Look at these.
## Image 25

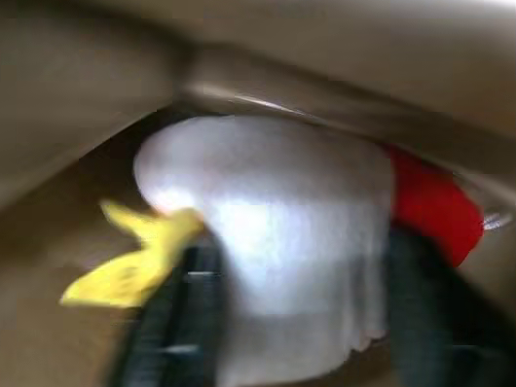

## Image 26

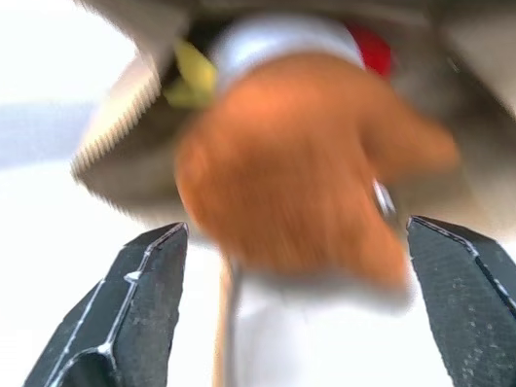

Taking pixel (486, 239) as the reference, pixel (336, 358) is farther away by 4.7 centimetres.
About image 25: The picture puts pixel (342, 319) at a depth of 9.3 centimetres.
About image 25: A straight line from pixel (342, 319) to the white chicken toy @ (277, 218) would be 3.0 centimetres long.
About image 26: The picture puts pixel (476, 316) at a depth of 7.1 centimetres.
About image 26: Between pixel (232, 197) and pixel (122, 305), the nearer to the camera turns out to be pixel (122, 305).
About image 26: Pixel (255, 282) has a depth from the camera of 14.0 centimetres.
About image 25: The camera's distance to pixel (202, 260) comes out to 8.5 centimetres.
